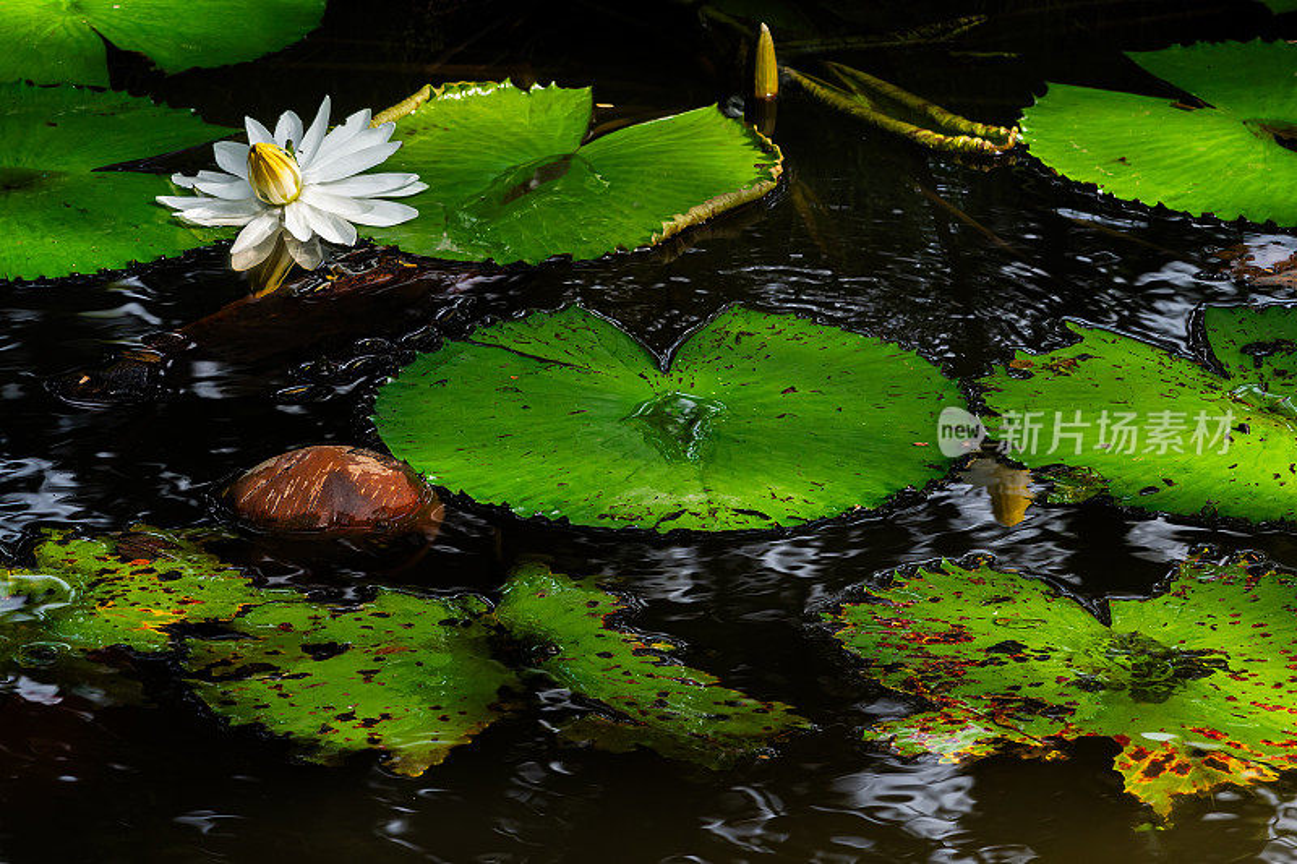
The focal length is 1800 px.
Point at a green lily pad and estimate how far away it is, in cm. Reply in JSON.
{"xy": [672, 425], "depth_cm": 94.8}
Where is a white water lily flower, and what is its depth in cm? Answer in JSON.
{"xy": [297, 187], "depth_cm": 103.1}
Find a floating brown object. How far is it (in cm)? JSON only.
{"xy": [336, 493], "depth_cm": 89.7}
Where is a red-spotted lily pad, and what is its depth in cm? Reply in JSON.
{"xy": [357, 675], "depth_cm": 78.7}
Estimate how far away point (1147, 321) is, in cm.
109.2
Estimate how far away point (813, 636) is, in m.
0.842
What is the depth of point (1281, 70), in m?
1.379
